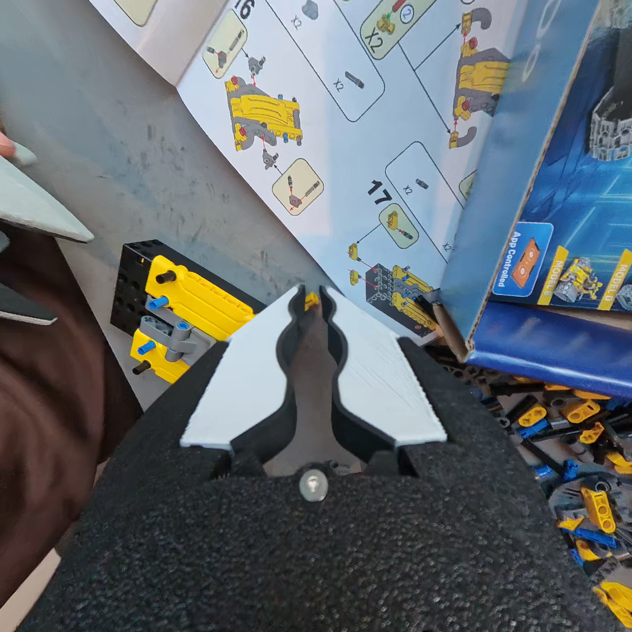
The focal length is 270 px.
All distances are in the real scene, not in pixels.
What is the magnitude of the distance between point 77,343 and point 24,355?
34 mm

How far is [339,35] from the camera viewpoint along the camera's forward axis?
10.3 centimetres

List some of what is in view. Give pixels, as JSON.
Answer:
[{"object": "small yellow connector", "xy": [311, 301]}]

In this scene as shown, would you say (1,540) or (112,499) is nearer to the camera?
(112,499)

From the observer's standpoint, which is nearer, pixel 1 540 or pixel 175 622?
pixel 175 622

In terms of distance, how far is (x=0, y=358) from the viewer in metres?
0.213

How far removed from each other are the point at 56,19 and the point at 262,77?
11.6cm

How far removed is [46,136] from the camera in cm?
15.6

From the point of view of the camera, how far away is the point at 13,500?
0.682 ft

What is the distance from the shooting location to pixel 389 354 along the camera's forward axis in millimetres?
90

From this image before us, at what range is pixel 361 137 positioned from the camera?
0.384 feet

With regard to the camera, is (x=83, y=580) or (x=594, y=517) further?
(x=594, y=517)

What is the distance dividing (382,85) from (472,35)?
34mm

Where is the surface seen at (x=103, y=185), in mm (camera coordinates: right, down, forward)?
(-127, -78, 159)

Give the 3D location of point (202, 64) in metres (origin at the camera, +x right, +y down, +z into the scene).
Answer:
(-0.051, -0.114, 0.120)

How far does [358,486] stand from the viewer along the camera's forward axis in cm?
5.2

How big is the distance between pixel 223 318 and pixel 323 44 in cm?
12.4

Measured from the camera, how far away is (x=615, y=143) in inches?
3.82
